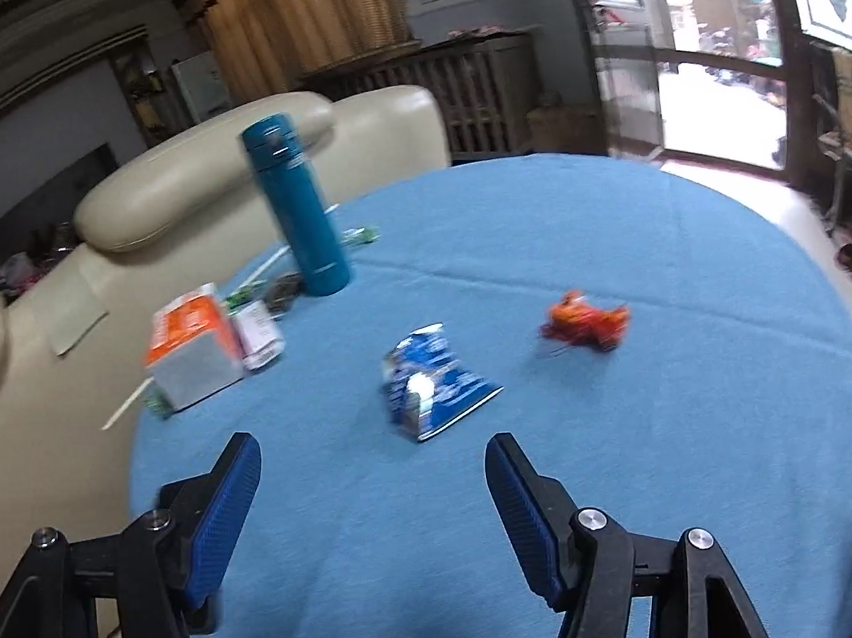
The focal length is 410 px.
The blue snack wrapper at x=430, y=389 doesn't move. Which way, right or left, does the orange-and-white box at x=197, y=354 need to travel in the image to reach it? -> Right
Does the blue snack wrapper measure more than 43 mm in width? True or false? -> True
